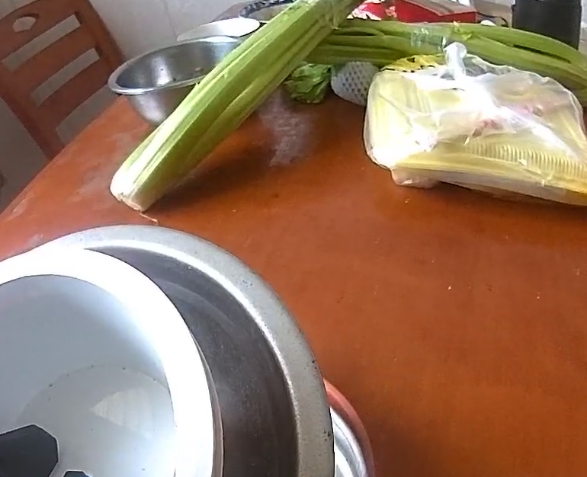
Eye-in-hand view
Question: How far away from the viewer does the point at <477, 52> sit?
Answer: 45.8 cm.

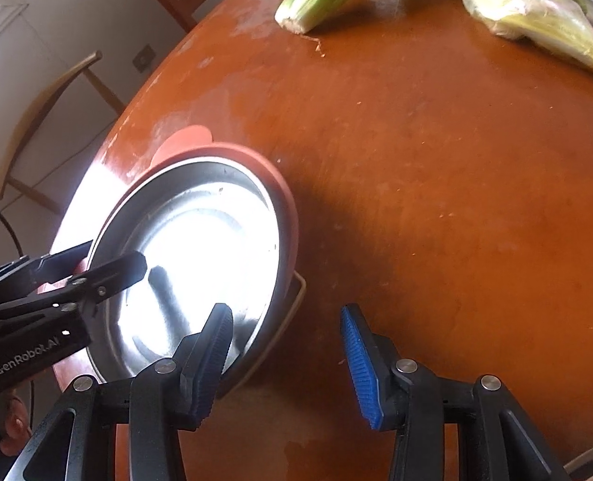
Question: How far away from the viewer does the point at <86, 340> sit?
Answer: 9.1 cm.

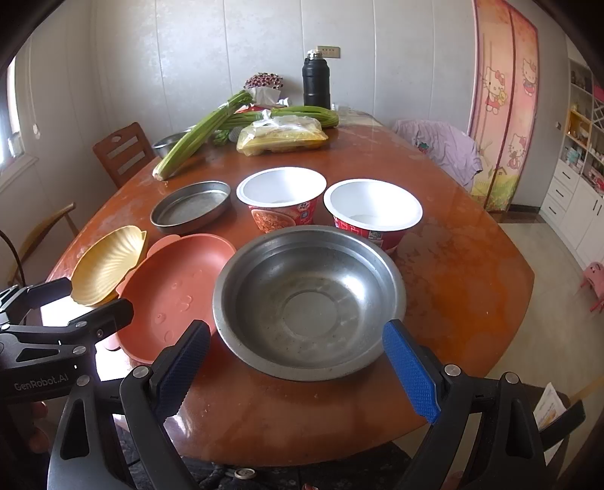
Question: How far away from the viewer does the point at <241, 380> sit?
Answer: 16.1 cm.

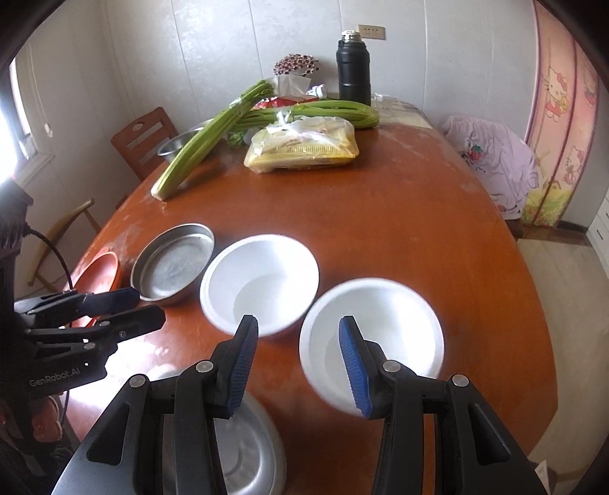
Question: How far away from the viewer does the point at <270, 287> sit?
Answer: 25.3 cm.

